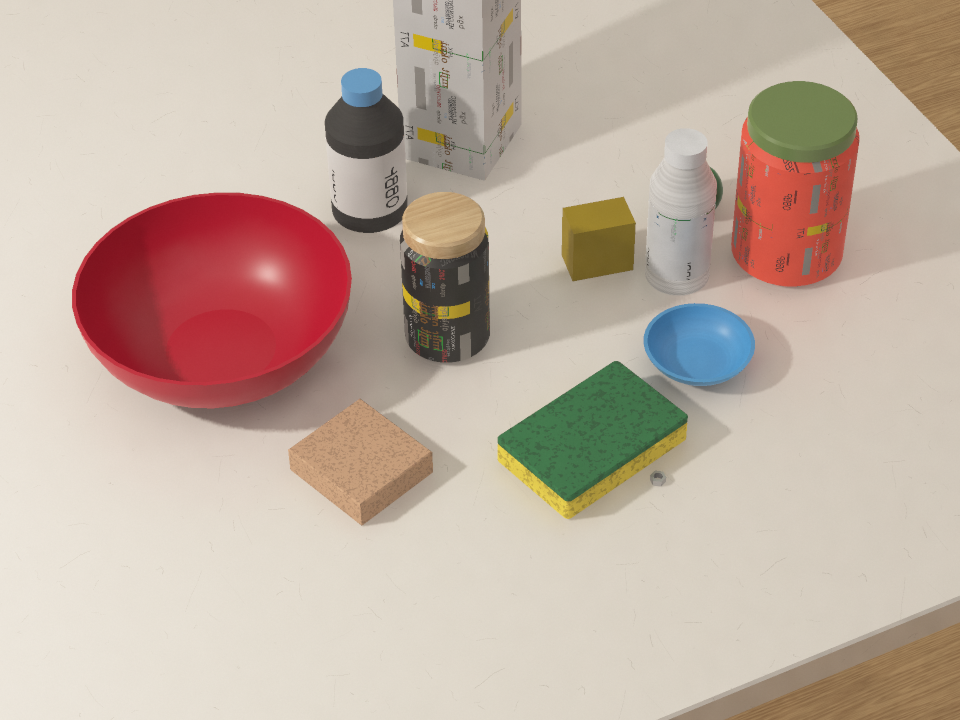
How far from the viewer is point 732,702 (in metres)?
1.366

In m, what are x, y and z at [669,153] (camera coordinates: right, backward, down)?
(0.134, -1.530, -0.146)

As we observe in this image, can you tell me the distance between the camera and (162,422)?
1.525 metres

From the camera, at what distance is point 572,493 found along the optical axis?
1.441m

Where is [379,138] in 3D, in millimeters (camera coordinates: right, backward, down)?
(-74, -1600, -164)

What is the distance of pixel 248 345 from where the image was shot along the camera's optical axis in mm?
1572

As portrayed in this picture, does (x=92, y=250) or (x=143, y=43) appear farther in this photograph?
(x=143, y=43)

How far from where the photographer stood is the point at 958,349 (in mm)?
1565

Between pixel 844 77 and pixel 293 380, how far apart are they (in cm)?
57.5

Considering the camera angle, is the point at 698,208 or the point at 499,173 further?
the point at 499,173

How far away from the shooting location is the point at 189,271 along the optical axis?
160.6cm

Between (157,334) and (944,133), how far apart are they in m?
1.736

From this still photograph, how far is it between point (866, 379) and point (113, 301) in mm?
545

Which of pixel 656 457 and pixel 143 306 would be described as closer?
pixel 656 457

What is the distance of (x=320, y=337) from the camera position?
148.7cm

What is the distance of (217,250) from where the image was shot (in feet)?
5.279

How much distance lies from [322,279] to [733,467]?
330 mm

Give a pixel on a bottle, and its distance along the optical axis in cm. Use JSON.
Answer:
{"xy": [681, 216], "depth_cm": 155.2}

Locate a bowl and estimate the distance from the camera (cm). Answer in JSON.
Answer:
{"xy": [699, 344], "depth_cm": 156.6}
